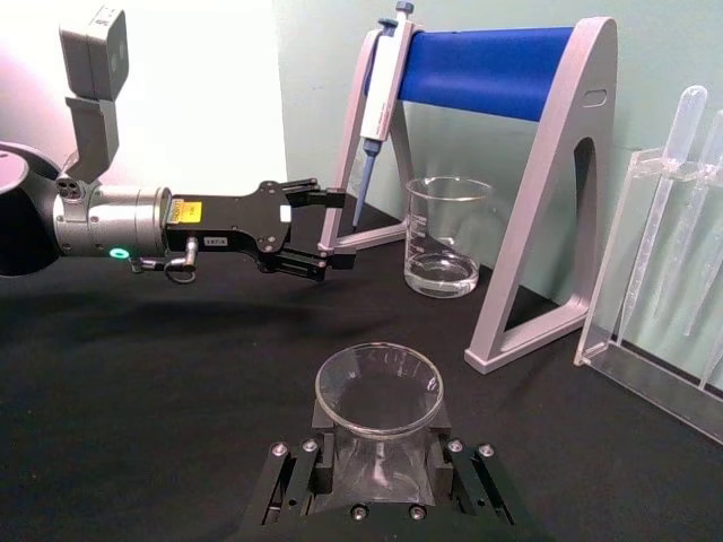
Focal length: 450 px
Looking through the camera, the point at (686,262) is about 0.37m away.
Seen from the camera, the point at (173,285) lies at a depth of 0.52m.
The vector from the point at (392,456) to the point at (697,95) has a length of 0.31m.
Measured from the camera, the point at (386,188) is 0.74m away.
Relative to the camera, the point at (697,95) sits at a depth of 0.28m.
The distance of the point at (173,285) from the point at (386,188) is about 0.37m.
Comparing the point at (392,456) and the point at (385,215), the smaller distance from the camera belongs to the point at (392,456).
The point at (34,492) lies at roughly 0.28m from the camera.
